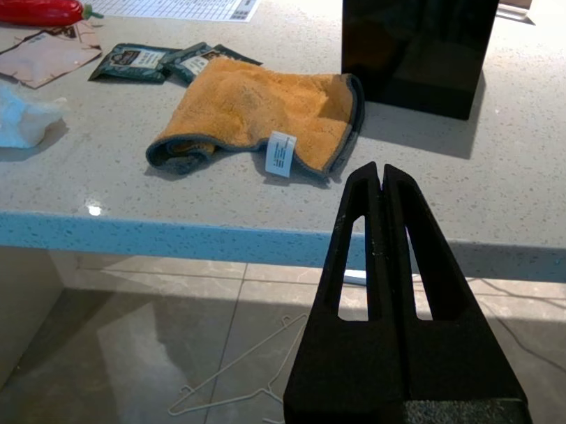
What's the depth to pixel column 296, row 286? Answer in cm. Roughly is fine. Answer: 139 cm
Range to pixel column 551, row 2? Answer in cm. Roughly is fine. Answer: 65 cm
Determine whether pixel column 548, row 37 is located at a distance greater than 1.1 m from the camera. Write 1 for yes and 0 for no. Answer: 0
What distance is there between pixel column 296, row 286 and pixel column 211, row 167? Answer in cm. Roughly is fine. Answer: 103 cm
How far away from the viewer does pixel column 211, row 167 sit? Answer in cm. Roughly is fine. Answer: 40 cm
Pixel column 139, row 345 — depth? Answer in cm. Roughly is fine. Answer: 131 cm
